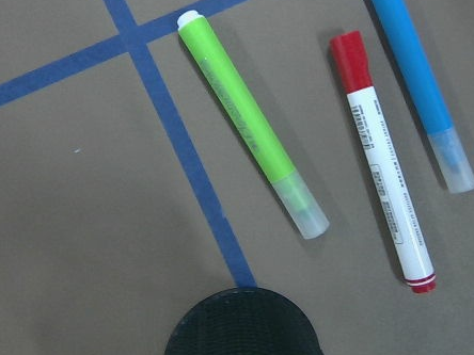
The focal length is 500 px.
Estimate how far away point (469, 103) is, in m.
0.282
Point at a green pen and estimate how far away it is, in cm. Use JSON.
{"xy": [195, 32], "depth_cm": 24.9}
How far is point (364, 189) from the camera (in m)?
0.272
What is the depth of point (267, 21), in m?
0.268
